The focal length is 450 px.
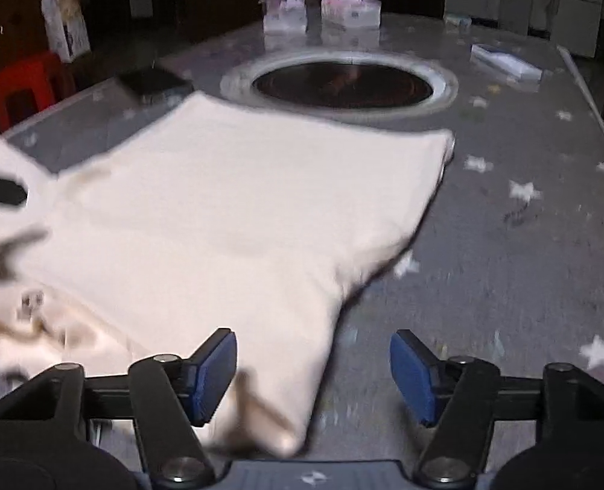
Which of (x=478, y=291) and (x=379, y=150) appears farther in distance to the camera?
(x=379, y=150)

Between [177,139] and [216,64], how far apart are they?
0.29 metres

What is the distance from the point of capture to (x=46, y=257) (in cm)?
27.0

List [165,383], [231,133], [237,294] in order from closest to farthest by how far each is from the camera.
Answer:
1. [165,383]
2. [237,294]
3. [231,133]

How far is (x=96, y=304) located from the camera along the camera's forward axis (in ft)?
0.76

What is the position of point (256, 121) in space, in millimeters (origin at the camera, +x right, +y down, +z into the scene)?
(-45, -121, 425)

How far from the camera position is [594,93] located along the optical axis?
264.4 centimetres

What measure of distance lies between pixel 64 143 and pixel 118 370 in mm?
339

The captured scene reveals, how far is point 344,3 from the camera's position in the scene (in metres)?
0.83

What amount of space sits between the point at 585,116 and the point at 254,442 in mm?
548

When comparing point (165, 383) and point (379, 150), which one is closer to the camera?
point (165, 383)

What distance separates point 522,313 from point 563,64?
0.71 meters

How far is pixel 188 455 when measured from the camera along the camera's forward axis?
0.06 meters

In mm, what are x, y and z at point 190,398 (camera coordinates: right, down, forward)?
(-25, 34, 92)

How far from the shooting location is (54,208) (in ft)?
1.01

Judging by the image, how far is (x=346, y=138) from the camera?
39.1cm

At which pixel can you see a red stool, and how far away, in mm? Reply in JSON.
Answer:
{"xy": [29, 84], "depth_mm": 1642}

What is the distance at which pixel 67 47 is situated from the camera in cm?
189.5
